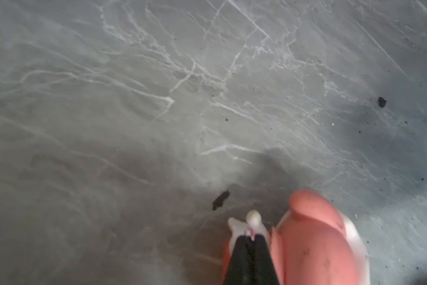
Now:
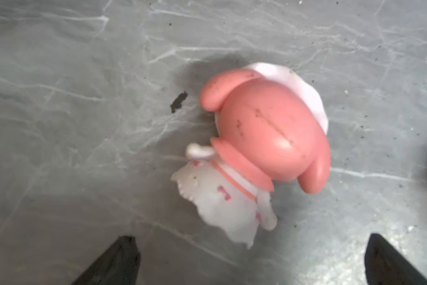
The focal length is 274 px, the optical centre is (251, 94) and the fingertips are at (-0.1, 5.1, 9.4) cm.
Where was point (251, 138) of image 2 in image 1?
[315, 284]
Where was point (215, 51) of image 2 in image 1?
[259, 155]
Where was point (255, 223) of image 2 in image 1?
out of view
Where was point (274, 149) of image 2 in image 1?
out of view
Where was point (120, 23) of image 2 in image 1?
[182, 108]
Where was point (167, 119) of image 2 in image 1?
[207, 215]
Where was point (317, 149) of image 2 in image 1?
out of view
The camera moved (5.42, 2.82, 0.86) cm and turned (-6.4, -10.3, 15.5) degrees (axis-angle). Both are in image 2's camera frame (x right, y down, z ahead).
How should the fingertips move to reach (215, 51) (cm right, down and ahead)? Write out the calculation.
Same point in image 1: (259, 155)
Lens distortion: small
Corrected for the turn = (259, 155) rotated by (6.4, 10.3, -15.5) degrees = (320, 114)
Disparity in x = 320 - 215 = 105 px
Pixels from centre = 320 - 251 = 69 px
Depth = (focal length * move right - pixels from centre * move ahead) / disparity = (274 * 5.42 - 69 * 0.86) / 105 = (1485.08 - 59.34) / 105 = 1425.74 / 105 = 13.6 cm
Right of the camera ~ -1.7 cm
Down from the camera ~ -2.0 cm
From the fingertips = (right, down, depth) - fingertips = (-1.7, -2.0, 13.6) - (-0.1, 5.1, 9.4) = (-1.6, -7.1, 4.2) cm
Between the fingers? no
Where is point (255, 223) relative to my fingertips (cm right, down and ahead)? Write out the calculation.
Same point in image 1: out of view, so can't triangulate
Depth by eye ~ 9.9 cm
Right of the camera ~ 0.2 cm
Down from the camera ~ 4.4 cm
From the fingertips = (right, down, depth) - fingertips = (0.2, 4.4, 9.9) - (-0.1, 5.1, 9.4) = (0.3, -0.7, 0.5) cm
Between the fingers? maybe
